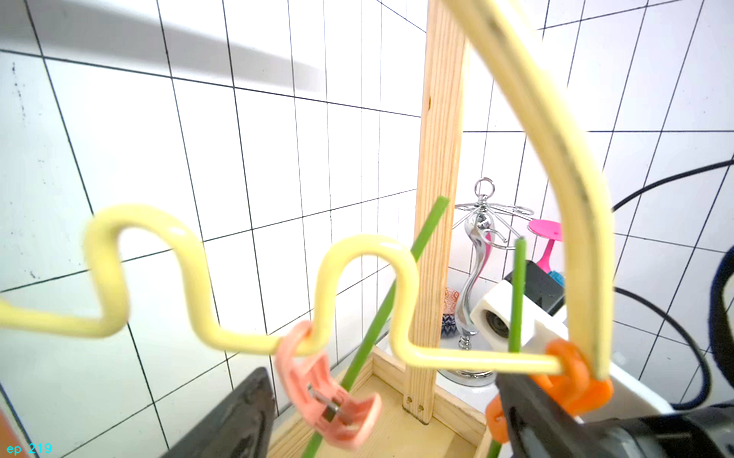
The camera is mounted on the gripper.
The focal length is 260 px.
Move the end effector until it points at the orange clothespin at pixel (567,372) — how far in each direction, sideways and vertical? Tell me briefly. 60 millimeters to the right and 13 millimeters up.
